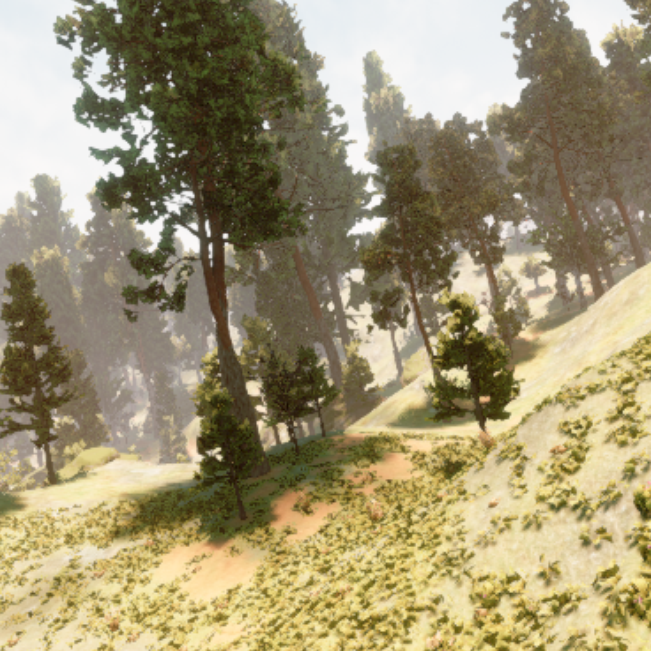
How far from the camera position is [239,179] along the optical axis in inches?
1328

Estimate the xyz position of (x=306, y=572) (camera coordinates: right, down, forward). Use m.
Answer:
(-0.61, 8.32, 21.12)

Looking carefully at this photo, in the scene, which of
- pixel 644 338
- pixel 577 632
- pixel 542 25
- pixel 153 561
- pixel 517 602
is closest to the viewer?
pixel 577 632

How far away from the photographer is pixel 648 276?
46.4 metres

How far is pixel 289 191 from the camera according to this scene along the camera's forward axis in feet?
250

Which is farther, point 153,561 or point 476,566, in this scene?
point 153,561

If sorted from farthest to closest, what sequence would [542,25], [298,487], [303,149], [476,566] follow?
[303,149], [542,25], [298,487], [476,566]

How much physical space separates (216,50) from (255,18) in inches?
127

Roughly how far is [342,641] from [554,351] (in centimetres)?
4381

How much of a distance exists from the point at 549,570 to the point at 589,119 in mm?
59182

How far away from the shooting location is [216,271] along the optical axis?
38.0 metres

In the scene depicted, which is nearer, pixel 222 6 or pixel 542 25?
pixel 222 6

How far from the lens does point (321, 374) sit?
4135 cm

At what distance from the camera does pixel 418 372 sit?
226 ft

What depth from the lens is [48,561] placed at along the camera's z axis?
29.3 meters

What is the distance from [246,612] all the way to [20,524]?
1924 centimetres

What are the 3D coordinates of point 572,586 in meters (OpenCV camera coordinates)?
(4.92, 5.06, 11.97)

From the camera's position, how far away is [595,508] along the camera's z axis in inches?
512

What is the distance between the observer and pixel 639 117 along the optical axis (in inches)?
2925

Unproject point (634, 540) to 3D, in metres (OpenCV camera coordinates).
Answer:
(5.97, 4.03, 11.44)

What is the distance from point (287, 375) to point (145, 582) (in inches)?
597

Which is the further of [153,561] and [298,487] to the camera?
[298,487]

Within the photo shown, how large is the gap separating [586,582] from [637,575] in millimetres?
1361
